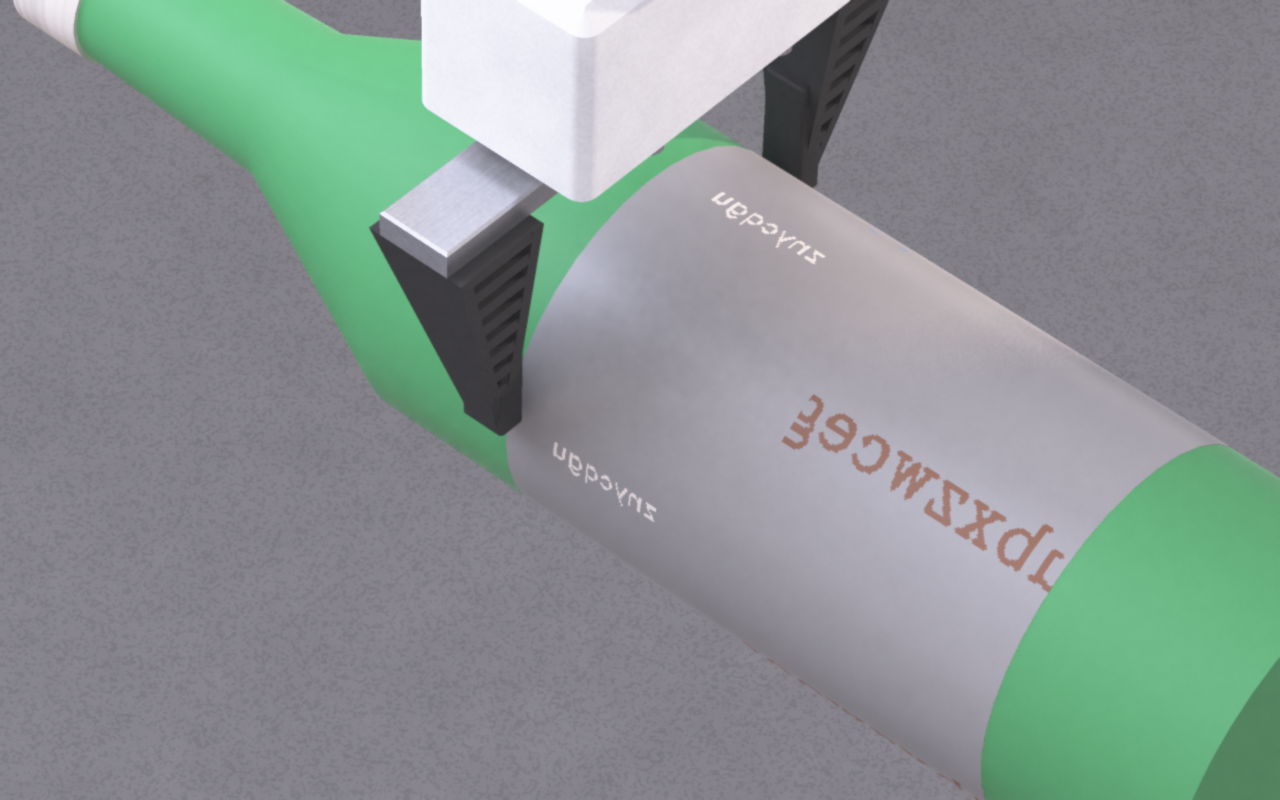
How do point (567, 182) and point (1038, 324) compare, which is closer to the camera?
Point (567, 182).
Need to know how much deeper point (548, 718) is than point (576, 193). Report lengths in m.
1.51 m.
What's the distance to point (788, 581) from the camera position? Report lengths in m.
0.94 m.
